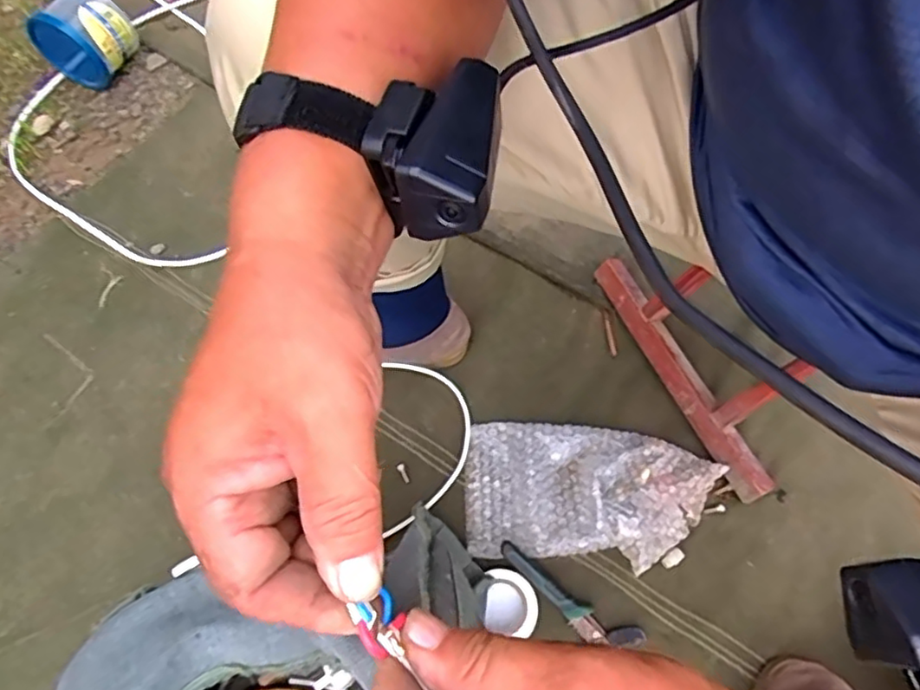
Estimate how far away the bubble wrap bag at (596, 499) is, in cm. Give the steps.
Edges: (464, 479), (705, 506)
True size ≈ 25.7 cm
Size in the image = √((705 - 464)² + (506 - 479)²) = 243 px
Focal length ≈ 630 px
Distance from the camera = focal length · true size / size in the image = 630 · 25.7 / 243 = 66.6 cm
